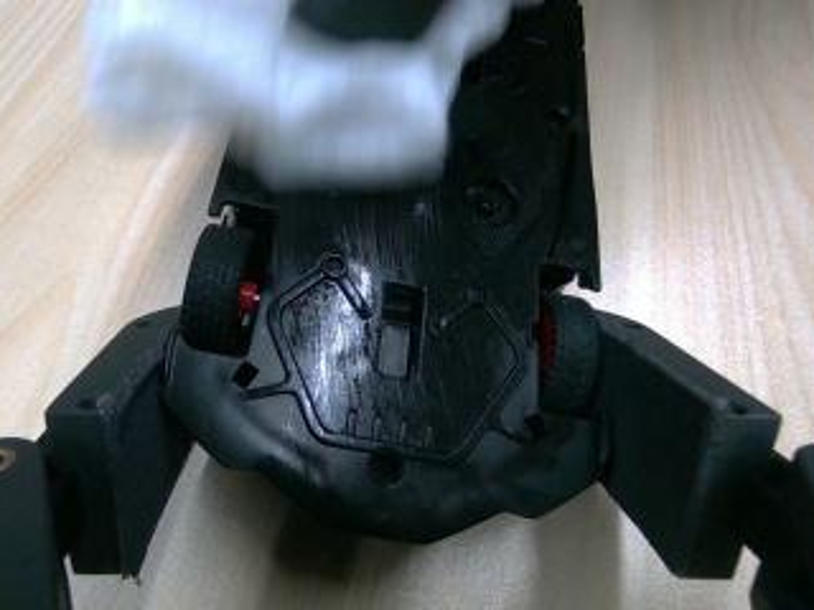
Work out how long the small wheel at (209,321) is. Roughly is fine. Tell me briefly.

Around 2 cm, longest side.

